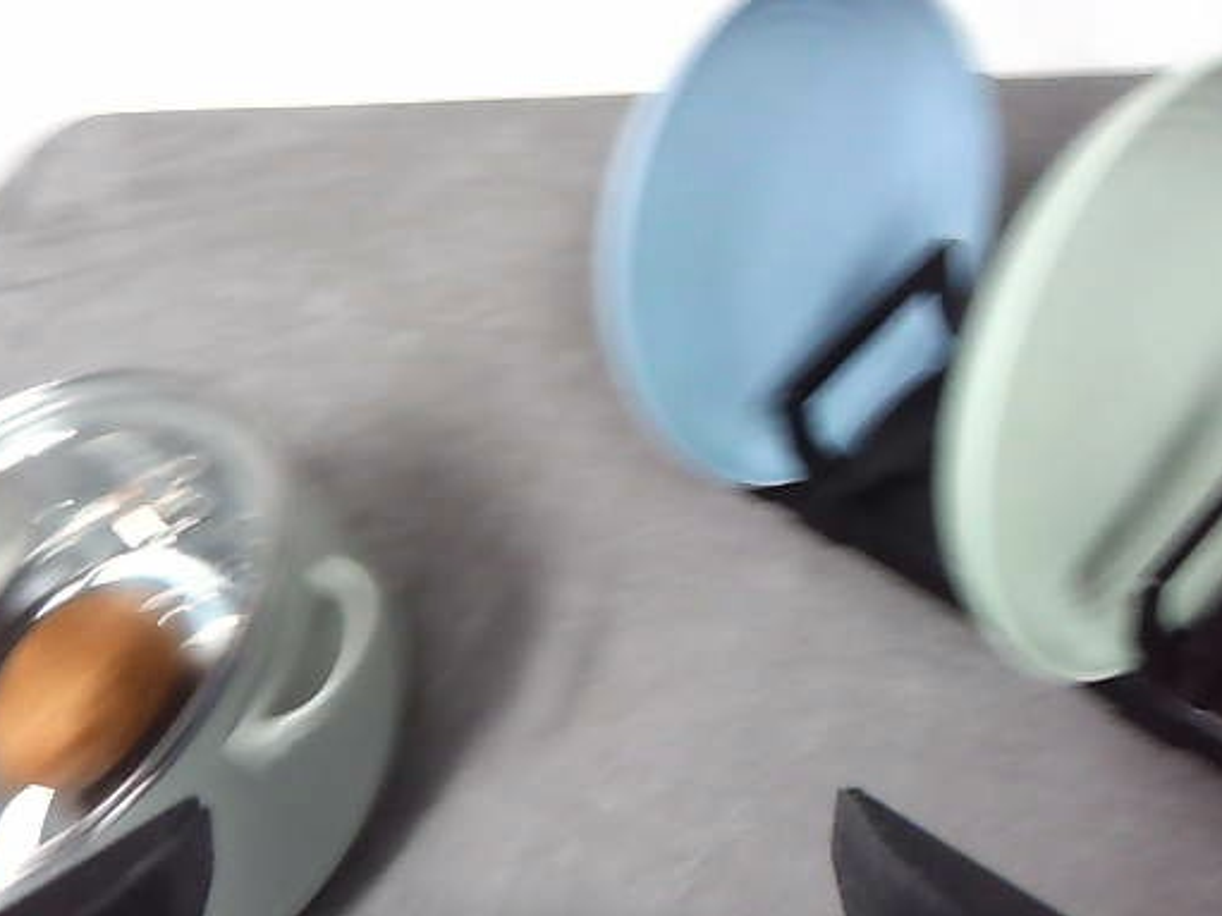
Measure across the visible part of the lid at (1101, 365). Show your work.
Real span ≈ 18.2 cm
Endpoints: (1101, 120), (1101, 678)
Apparent span = 678 − 120 = 558 px
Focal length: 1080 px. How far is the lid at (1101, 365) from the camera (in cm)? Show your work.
Distance from the camera = focal length × real span ÷ apparent span = 1080 × 18.2 ÷ 558 = 35.2 cm
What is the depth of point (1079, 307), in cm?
32.5
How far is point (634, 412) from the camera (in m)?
0.56
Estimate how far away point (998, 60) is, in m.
0.61
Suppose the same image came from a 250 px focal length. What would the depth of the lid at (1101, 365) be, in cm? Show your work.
Distance from the camera = focal length × real span ÷ apparent span = 250 × 18.2 ÷ 558 = 8.2 cm
